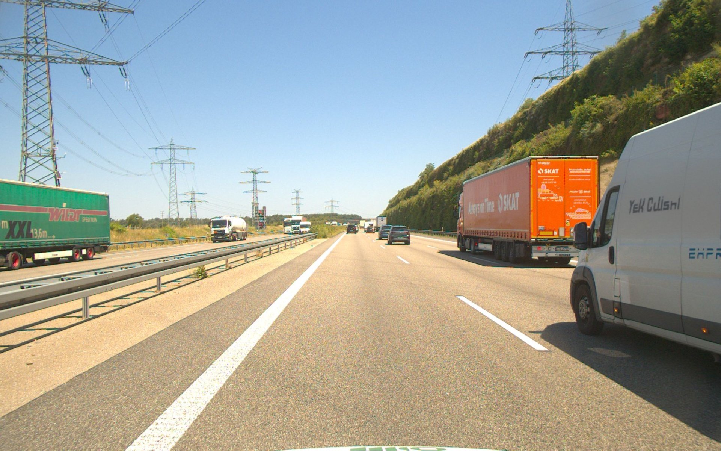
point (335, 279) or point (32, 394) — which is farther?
point (335, 279)

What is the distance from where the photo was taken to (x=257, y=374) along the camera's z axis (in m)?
6.25

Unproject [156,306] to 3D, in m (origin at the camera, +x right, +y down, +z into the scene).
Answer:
(-4.04, 1.55, 11.70)

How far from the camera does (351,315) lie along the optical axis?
34.6 ft

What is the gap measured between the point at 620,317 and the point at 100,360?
6.34 metres

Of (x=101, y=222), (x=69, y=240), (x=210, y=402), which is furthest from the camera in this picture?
(x=101, y=222)

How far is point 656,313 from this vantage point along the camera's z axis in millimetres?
6821

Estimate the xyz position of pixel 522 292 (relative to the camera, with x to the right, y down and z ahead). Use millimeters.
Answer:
(3655, 1573, 14156)

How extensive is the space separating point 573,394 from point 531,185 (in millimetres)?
17747

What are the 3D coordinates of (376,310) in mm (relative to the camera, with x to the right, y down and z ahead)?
(184, 1547, 11128)

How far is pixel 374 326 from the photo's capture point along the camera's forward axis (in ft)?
30.2

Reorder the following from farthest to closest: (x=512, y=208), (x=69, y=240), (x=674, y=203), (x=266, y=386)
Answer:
(x=69, y=240)
(x=512, y=208)
(x=674, y=203)
(x=266, y=386)

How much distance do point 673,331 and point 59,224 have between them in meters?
33.2

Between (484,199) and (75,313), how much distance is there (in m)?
22.9

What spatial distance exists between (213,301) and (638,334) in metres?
8.02

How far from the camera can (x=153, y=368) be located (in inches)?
254

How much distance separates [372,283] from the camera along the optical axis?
16.0 m

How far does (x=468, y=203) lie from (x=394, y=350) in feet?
91.0

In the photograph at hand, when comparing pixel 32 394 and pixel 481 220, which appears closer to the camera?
pixel 32 394

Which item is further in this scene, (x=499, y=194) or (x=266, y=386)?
(x=499, y=194)

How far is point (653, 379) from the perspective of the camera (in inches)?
240

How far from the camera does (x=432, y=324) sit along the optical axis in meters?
9.63

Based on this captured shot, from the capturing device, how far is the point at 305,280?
17.1 meters
